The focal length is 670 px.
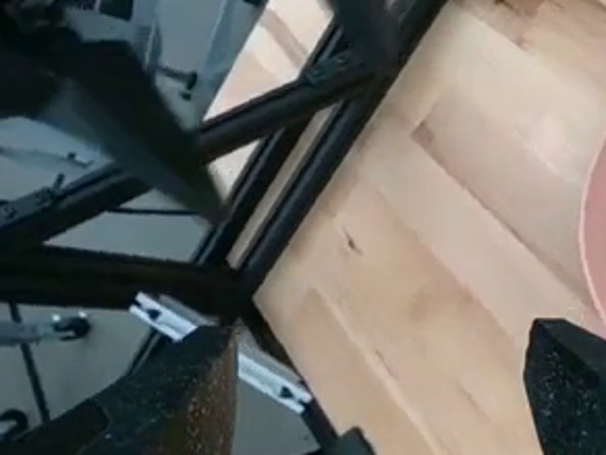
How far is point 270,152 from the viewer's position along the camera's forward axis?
557 millimetres

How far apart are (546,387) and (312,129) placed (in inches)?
17.90

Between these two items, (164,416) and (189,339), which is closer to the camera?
(164,416)

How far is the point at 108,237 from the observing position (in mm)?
538

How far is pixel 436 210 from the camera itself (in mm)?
458

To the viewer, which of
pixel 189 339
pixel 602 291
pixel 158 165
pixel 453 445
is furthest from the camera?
pixel 453 445

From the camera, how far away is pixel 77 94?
19.3 cm

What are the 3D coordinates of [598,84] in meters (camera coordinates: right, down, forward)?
(0.173, -0.084, 0.384)

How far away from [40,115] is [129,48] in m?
0.037

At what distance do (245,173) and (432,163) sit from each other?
0.588 feet

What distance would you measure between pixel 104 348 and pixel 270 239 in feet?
6.494

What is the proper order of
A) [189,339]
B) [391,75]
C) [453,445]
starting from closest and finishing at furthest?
[189,339] < [453,445] < [391,75]

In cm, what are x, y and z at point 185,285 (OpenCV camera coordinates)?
(-9.3, 4.6, 54.0)

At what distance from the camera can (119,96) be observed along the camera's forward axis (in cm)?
19.5

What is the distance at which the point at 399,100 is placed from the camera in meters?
0.494

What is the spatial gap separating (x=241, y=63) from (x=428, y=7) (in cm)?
21.6

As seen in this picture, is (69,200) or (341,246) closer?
(69,200)

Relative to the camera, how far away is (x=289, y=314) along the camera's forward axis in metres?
0.547

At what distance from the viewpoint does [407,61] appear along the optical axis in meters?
0.493

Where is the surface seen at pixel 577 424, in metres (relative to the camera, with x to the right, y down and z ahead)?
(0.037, 0.026, 0.088)

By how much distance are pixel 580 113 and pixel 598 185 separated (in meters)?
0.059

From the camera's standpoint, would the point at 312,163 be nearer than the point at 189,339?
No

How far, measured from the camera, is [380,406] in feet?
1.538
